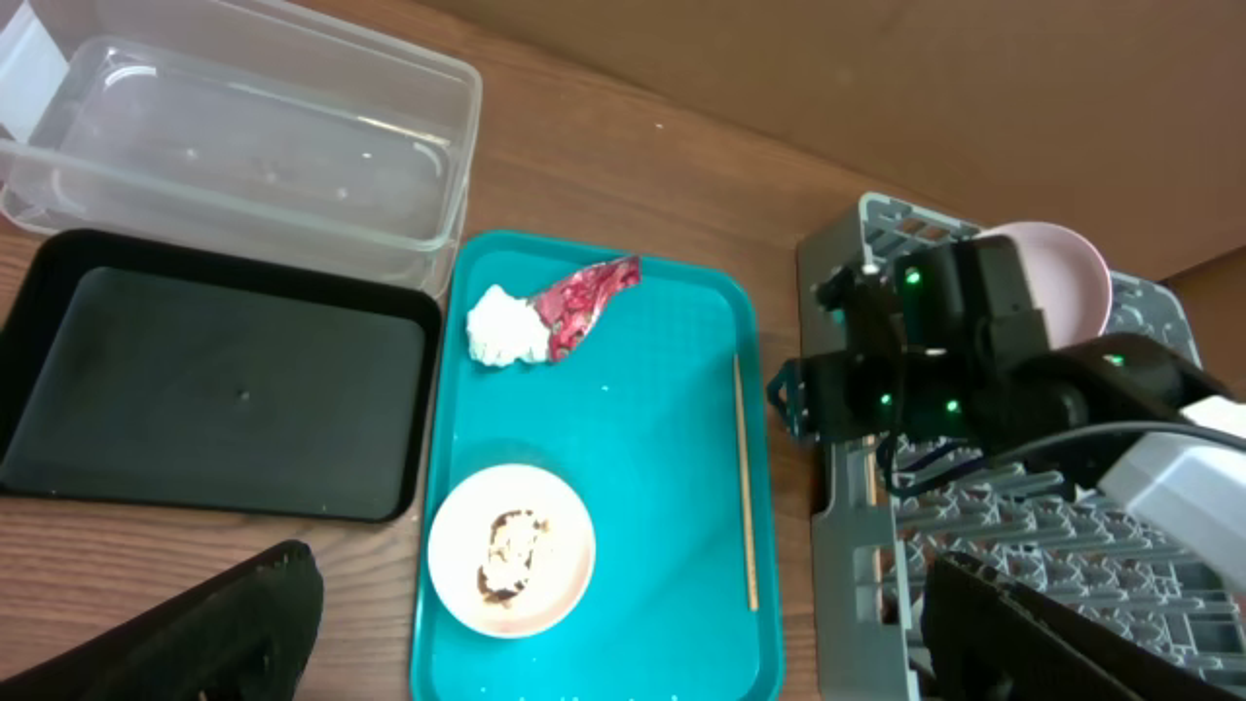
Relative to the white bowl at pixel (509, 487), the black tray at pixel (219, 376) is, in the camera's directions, 0.213 m left, 0.087 m up and 0.022 m back.
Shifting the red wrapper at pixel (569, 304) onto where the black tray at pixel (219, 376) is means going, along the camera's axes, 0.254 m left, 0.060 m down and 0.087 m back.
